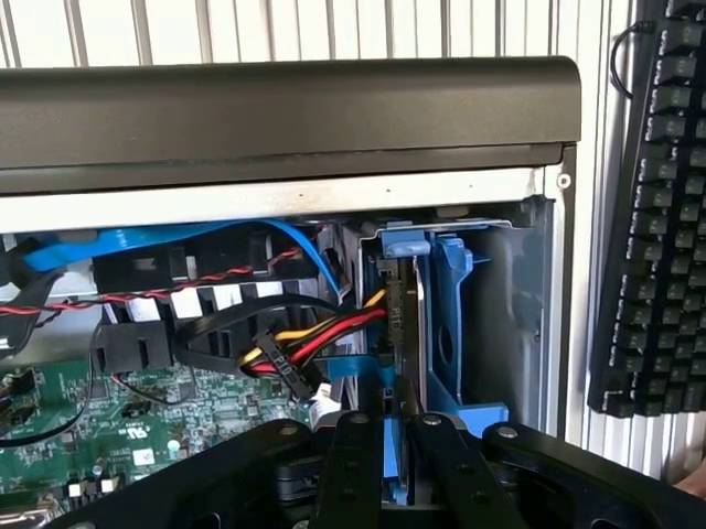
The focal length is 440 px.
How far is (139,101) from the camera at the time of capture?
128mm

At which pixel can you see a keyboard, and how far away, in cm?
(662, 220), 30.4 cm

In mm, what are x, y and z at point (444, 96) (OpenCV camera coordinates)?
(29, -55, 138)

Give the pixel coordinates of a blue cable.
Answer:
(163, 235)

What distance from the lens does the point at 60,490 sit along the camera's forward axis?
300 millimetres

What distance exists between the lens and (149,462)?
0.308m

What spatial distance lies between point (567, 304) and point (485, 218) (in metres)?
0.044

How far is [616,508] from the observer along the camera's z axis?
0.079m

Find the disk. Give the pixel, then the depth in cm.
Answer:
(440,320), 21.3 cm

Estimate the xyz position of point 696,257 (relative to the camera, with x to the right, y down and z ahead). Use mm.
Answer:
(253, -9, 316)

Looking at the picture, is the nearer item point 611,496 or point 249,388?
point 611,496

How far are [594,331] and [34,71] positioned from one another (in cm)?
39.2

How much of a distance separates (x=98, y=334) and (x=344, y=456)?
0.177 meters

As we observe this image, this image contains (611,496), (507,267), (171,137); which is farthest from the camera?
(507,267)

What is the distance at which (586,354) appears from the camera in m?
0.364

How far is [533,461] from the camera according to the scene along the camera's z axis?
0.095 meters

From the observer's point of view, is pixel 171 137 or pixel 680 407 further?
pixel 680 407

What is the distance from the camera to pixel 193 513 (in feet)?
0.255

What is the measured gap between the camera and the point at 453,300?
19.5cm

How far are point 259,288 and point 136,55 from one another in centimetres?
19.0
